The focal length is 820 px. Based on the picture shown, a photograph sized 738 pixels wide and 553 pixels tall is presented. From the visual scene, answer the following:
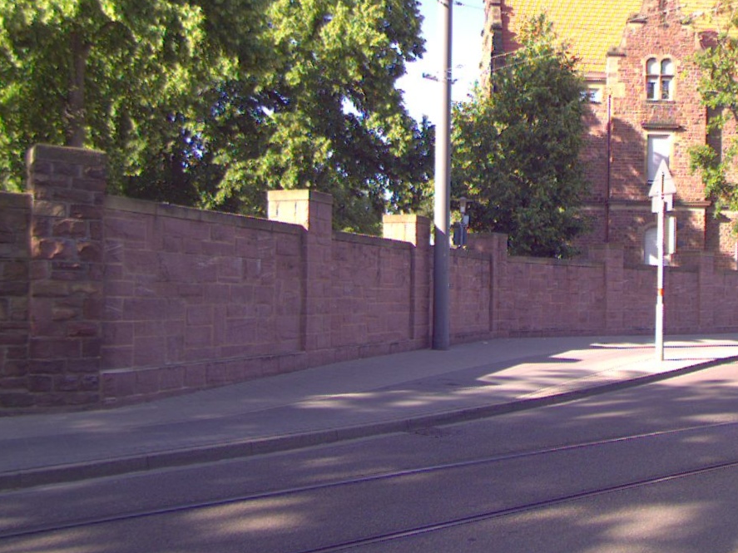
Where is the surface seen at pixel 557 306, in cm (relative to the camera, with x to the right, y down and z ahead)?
(530, 81, 2260)

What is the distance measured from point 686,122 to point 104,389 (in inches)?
1546

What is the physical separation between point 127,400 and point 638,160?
37552 mm

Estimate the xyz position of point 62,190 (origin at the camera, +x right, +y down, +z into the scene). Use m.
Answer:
(-3.28, -0.90, 9.24)

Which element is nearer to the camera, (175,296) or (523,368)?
(175,296)

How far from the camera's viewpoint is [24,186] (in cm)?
921

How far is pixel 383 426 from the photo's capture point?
352 inches

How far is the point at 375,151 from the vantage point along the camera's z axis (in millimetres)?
35726

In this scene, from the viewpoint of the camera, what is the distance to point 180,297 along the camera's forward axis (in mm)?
10649

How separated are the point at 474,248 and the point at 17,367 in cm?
1289

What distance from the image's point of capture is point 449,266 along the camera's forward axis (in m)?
18.8

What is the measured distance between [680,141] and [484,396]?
3618cm

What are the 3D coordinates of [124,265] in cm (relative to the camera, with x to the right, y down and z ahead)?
(-280, -11, 981)

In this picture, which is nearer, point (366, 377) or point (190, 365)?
point (190, 365)

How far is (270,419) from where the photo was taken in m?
8.61

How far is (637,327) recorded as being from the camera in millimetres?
24707

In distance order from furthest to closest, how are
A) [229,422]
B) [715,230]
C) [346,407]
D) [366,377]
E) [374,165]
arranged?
1. [715,230]
2. [374,165]
3. [366,377]
4. [346,407]
5. [229,422]

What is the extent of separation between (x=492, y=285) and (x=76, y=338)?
1348cm

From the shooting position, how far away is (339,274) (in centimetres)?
1422

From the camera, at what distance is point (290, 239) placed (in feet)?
42.3

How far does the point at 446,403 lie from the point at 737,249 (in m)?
38.3

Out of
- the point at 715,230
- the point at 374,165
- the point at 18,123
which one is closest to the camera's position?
the point at 18,123

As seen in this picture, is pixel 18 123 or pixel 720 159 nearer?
pixel 18 123
